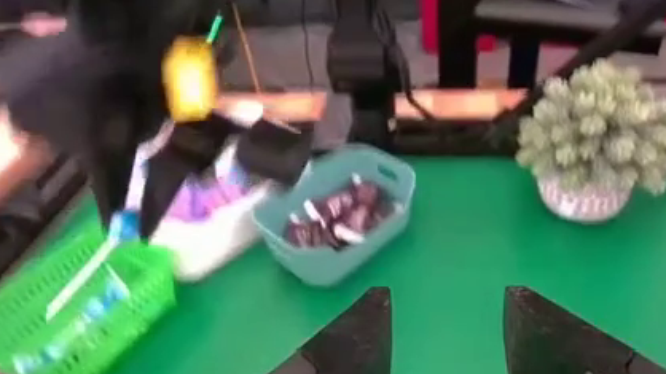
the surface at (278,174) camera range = 26.8 cm
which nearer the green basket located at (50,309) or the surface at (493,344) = the surface at (493,344)
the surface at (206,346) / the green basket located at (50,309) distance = 15.7 cm
